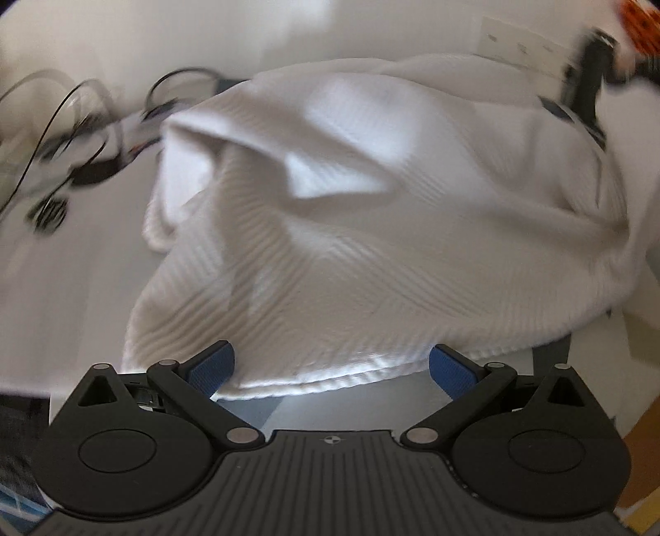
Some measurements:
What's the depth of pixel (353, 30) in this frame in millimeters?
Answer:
405
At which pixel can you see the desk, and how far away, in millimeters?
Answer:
(74, 288), 183 millimeters
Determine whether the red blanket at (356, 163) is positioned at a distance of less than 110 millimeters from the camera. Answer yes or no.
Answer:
can't see any red blanket
